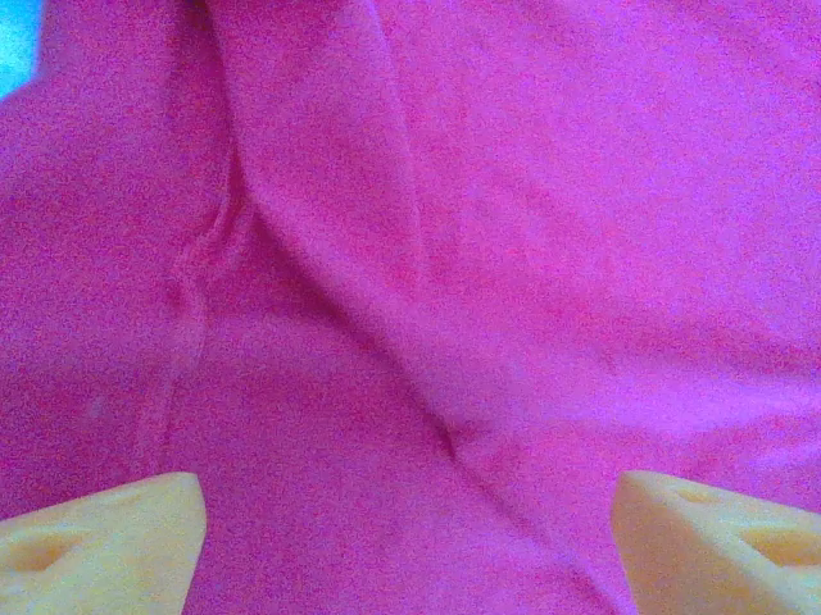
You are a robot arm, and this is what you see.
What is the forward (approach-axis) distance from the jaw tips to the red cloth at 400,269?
2.6 in.
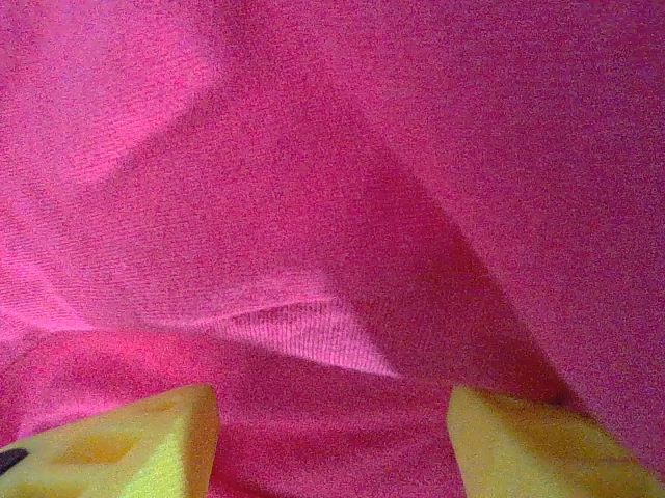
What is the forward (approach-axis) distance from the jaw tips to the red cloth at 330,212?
0.5 in.
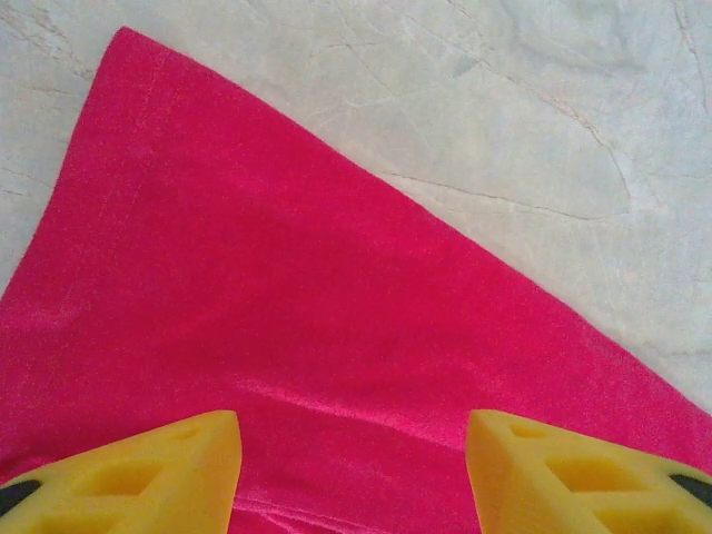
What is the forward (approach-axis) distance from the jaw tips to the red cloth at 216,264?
3.0 in.
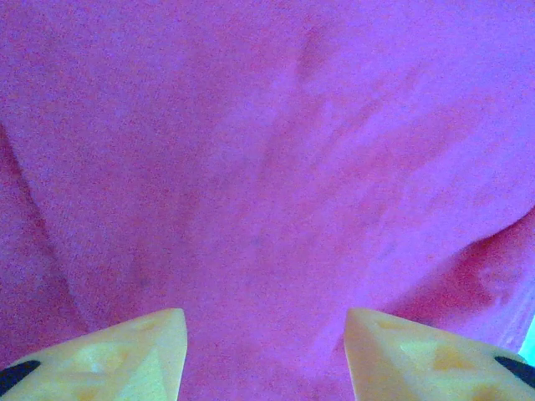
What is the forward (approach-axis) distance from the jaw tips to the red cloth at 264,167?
2.0 in.
